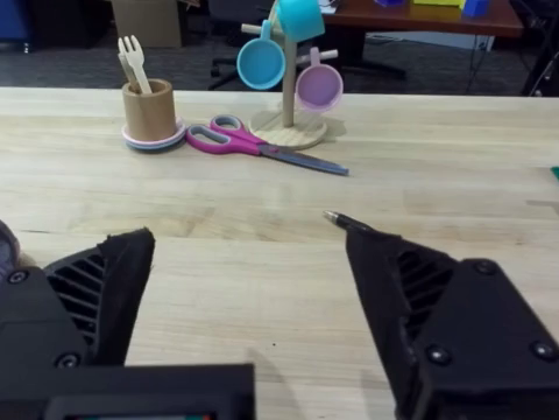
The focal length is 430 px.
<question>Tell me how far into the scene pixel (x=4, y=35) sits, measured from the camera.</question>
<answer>3.00 m</answer>
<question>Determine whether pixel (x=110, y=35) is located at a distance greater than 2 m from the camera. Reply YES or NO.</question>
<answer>YES</answer>
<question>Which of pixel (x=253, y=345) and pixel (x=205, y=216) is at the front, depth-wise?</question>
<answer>pixel (x=253, y=345)</answer>
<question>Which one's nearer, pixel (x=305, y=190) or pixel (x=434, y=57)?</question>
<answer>pixel (x=305, y=190)</answer>
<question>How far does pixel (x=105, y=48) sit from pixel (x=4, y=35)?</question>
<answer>0.73 m</answer>
